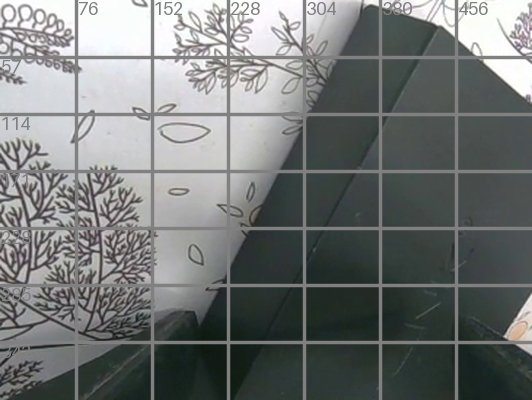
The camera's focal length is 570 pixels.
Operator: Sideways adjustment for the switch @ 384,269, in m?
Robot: right by 0.015 metres
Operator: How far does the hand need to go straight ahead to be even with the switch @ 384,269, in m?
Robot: 0.008 metres
